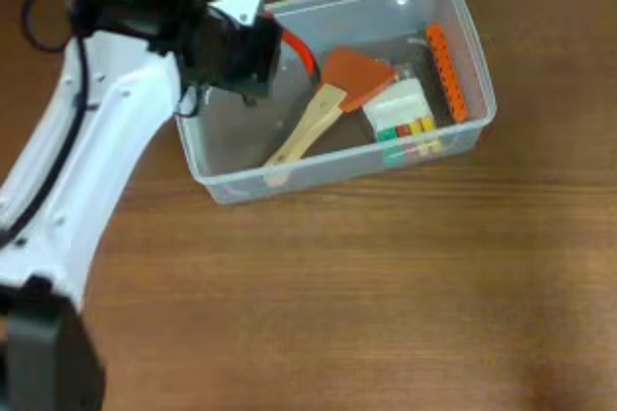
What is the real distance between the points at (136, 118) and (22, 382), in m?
0.17
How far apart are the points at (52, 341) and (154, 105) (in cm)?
17.2
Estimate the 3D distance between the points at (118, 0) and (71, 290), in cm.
19.7
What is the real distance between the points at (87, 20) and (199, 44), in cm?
7.1
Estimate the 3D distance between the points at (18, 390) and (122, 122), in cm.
15.7
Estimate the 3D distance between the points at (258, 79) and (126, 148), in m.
0.23
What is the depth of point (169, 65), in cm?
55.5
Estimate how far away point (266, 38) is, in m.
0.74
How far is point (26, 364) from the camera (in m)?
0.44
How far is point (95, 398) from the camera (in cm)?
50.8
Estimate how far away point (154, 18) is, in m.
0.56
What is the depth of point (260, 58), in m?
0.75
